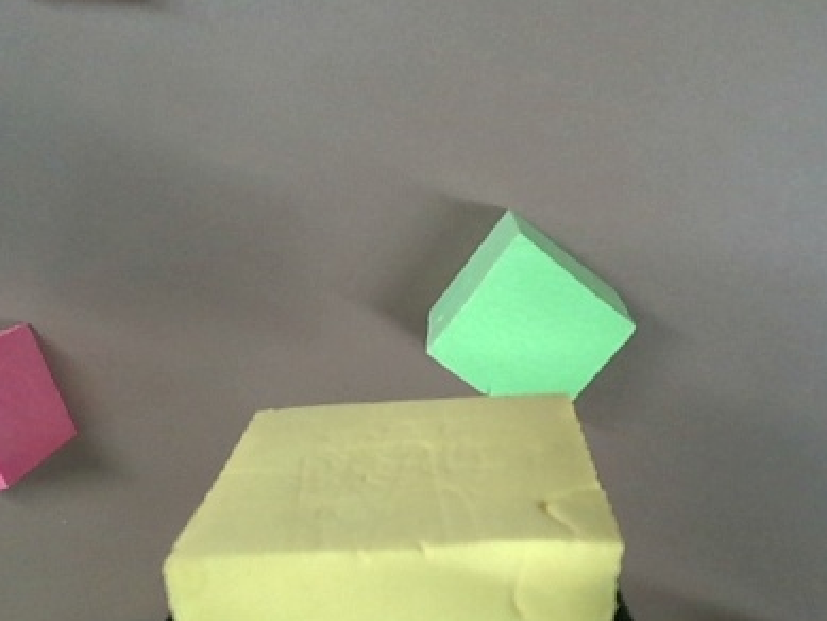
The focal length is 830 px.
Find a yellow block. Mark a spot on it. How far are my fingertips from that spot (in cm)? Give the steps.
Where the fingertips would meet: pixel (414, 607), depth ≈ 16.4 cm
Yellow block: pixel (390, 575), depth ≈ 11.3 cm
Ahead = object depth - fingertip depth = 11.3 - 16.4 = -5.1 cm
Right of the fingertips ≈ 0.0 cm
Down from the fingertips ≈ -2.4 cm
Distance = sqrt(ahead^2 + right^2 + down^2) = sqrt((-5.1)^2 + 0.0^2 + (-2.4)^2) = 5.6 cm
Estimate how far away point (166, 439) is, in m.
0.402
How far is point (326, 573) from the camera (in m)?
0.112
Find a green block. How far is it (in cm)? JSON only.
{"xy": [528, 320], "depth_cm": 31.9}
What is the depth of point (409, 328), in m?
0.384
